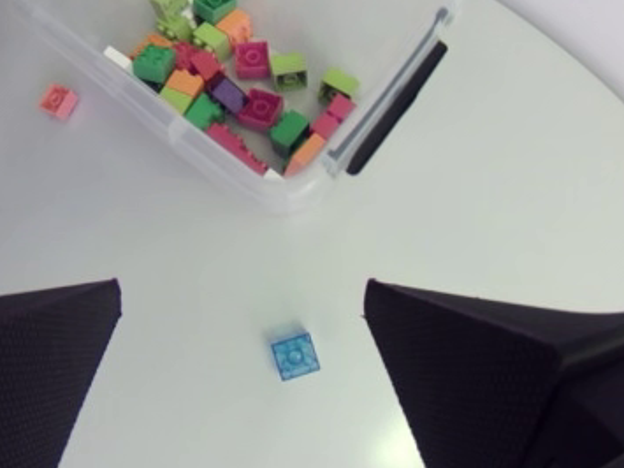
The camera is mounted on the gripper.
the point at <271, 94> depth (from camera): 34cm
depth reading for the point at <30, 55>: 37cm
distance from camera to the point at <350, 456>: 31cm
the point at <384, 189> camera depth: 35cm
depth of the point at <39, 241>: 33cm
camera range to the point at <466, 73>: 38cm
